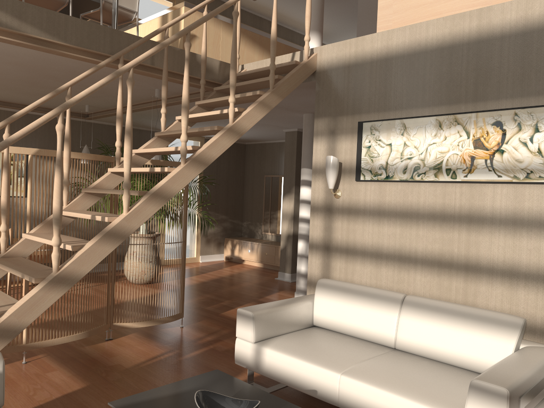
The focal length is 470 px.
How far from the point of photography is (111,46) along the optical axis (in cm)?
395

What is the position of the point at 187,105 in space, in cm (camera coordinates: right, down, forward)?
(-58, -68, 324)

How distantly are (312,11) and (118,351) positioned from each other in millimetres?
4499

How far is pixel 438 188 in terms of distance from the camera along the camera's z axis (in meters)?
3.41

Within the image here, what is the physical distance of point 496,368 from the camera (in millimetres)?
2272

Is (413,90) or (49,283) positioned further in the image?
(413,90)

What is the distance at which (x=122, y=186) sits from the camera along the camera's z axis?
2956mm

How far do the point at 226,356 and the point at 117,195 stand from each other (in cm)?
170

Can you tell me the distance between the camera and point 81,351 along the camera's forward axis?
3.90m

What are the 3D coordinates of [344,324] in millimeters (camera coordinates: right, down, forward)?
(516, 859, 3349)

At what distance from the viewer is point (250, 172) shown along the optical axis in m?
9.66

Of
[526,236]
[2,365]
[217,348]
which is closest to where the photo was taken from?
[2,365]

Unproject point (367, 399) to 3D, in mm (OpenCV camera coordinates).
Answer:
(507, 1042, 2507)

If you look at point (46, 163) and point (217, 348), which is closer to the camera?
point (46, 163)

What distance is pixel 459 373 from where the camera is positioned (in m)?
2.68

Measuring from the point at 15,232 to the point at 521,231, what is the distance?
3.55m

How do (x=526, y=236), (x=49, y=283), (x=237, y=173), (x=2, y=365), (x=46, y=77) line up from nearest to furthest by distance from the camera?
(x=2, y=365) → (x=49, y=283) → (x=526, y=236) → (x=46, y=77) → (x=237, y=173)

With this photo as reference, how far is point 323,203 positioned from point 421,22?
1.63 m

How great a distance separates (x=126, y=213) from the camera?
9.73ft

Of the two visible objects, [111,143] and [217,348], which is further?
[111,143]

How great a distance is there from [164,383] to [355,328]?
1403 mm

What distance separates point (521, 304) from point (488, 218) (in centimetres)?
58

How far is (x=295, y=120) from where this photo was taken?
6563 mm
